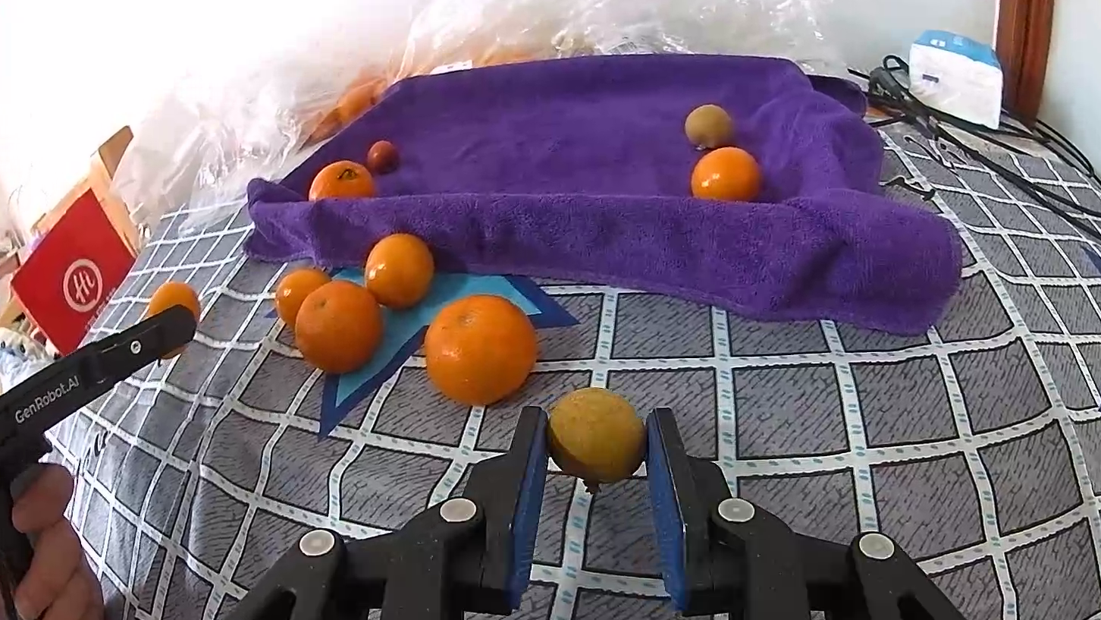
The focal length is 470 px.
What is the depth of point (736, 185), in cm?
19.3
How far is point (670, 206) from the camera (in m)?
0.168
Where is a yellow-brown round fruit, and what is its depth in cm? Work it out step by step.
Position in the image: (597, 438)
Edges: (567, 394), (622, 478)
Size in pixels = √((622 - 567)² + (478 - 394)²) = 100 px
Real size ≈ 2.4 cm
Depth = focal length × real size / size in pixels = 470 × 2.4 / 100 = 11.3 cm
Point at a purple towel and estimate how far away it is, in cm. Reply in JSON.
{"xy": [556, 168], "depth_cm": 26.4}
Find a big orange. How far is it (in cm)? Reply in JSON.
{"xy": [480, 346], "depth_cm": 14.8}
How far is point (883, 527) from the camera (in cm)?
10.4
